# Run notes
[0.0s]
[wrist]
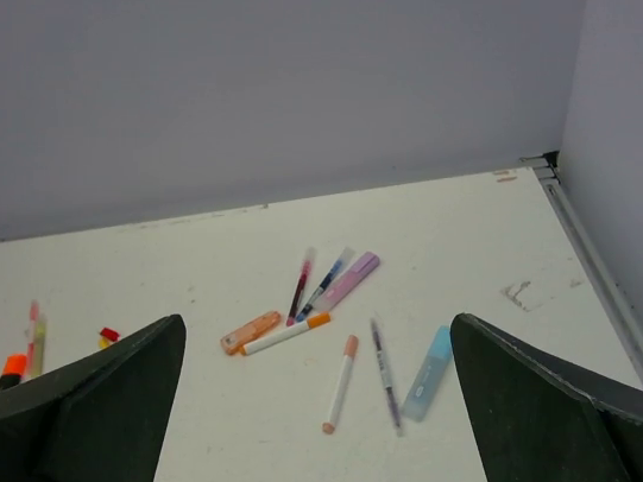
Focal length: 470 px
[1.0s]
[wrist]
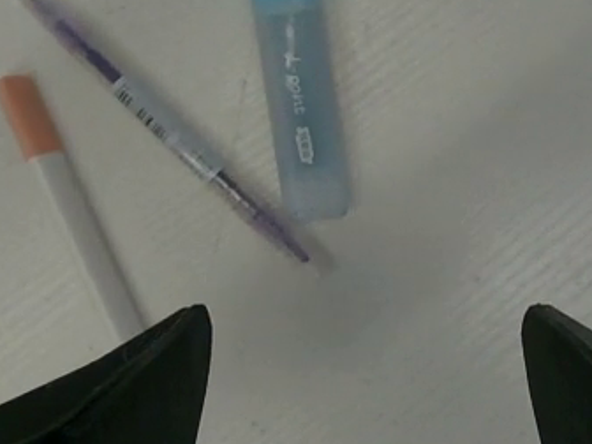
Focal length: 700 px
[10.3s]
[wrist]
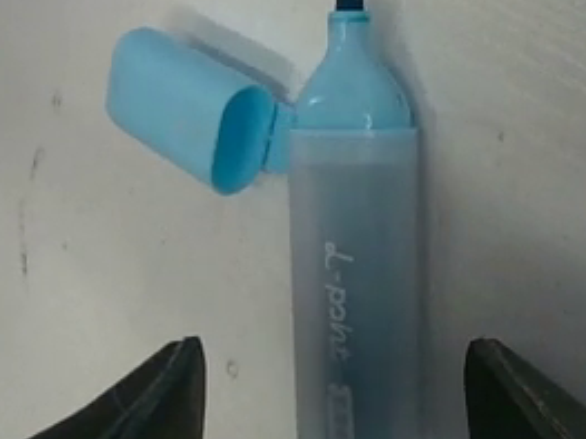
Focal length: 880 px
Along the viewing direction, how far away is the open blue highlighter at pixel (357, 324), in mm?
157

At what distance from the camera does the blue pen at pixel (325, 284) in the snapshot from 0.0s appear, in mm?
653

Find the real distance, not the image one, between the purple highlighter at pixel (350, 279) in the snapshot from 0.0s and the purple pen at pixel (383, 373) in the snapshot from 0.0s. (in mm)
150

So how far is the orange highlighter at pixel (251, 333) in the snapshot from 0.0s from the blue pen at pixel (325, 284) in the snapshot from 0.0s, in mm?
122

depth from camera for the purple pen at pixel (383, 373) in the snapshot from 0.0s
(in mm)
536

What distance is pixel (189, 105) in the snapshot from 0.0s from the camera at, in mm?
734

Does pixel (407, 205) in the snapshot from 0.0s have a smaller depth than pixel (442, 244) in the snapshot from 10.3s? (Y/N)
N

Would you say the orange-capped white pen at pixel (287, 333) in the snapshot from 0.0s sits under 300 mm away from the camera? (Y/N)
N

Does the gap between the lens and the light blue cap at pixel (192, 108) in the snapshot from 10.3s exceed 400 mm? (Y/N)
N

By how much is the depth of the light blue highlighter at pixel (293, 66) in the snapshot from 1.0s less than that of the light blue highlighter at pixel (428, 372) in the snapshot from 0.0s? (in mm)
275

